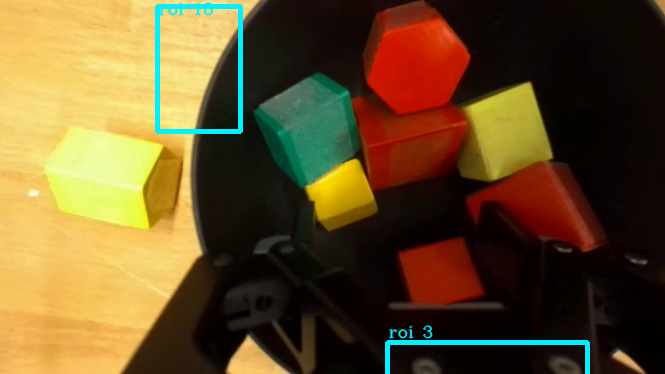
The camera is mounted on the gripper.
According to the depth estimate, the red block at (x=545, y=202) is 14.7 cm from the camera.
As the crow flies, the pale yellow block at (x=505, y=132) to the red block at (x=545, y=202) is 3.2 cm.
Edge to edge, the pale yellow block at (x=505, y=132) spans 3.3 cm.
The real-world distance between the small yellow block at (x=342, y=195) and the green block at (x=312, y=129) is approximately 3.7 cm.
